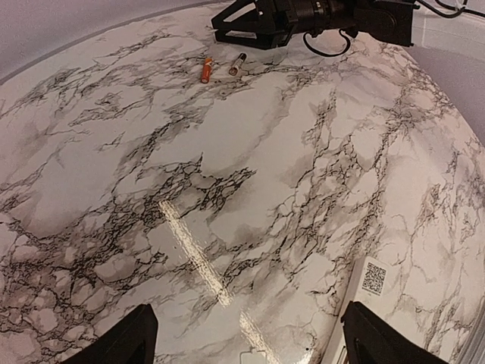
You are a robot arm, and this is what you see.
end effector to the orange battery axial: 275 mm.
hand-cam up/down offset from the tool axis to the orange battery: Up: 108 mm.
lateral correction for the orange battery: Left.
